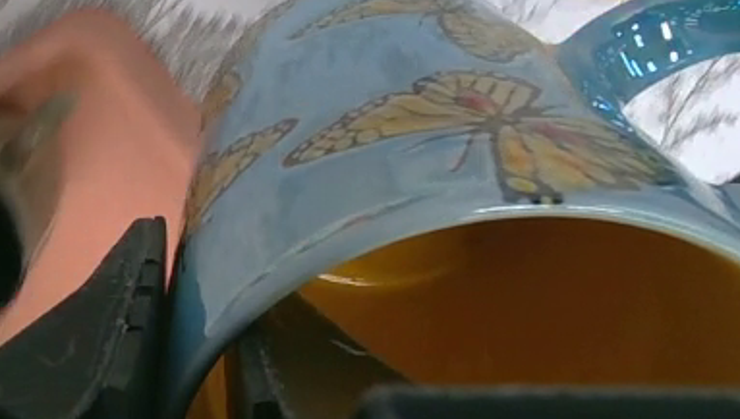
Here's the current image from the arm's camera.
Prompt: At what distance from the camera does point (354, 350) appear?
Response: 9 cm

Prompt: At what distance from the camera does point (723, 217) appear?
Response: 10 cm

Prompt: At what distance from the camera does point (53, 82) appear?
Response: 31 cm

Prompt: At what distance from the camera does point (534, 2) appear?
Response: 35 cm

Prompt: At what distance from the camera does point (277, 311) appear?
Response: 10 cm

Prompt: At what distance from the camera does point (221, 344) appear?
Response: 9 cm

